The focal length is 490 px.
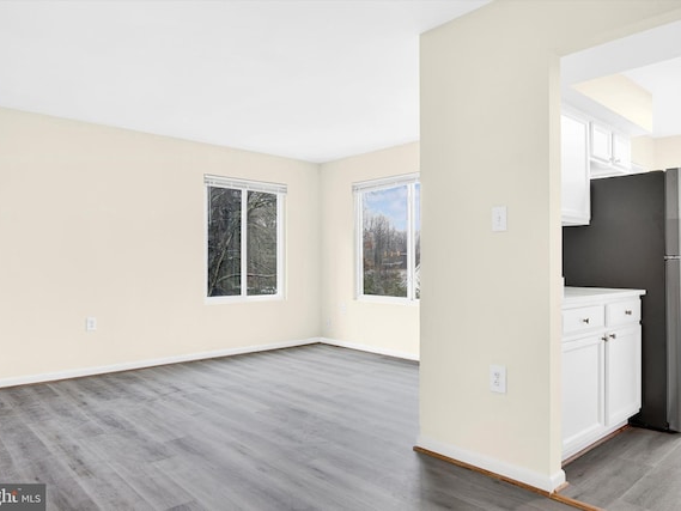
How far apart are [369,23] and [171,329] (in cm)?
379

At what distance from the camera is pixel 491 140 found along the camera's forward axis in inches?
96.6

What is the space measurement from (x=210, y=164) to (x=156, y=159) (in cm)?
62

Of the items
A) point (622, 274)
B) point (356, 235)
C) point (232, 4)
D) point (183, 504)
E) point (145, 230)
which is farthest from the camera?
point (356, 235)

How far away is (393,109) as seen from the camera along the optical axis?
428 centimetres

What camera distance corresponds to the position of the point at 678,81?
3.75m

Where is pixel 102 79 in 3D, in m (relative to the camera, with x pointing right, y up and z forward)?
(-1.75, 1.29, 3.58)

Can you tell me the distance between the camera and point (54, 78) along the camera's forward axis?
3.57 m

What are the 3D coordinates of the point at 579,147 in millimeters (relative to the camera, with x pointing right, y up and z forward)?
(1504, 677, 3038)

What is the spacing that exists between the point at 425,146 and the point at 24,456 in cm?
281

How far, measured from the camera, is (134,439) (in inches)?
116

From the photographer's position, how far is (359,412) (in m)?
3.49

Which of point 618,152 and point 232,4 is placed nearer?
point 232,4

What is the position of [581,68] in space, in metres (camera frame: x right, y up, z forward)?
(1.23, 0.95, 2.47)

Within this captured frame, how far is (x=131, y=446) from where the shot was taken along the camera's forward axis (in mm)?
2830

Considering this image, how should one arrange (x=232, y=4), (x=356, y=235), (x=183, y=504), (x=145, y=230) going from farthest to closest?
(x=356, y=235) > (x=145, y=230) > (x=232, y=4) > (x=183, y=504)

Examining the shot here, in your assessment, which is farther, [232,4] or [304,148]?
[304,148]

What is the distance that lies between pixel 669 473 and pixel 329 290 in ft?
14.7

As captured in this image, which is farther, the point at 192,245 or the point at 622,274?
the point at 192,245

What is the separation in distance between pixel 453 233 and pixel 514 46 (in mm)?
971

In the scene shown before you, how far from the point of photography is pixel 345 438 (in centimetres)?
296

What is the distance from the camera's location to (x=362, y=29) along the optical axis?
110 inches

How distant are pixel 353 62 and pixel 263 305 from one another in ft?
11.5
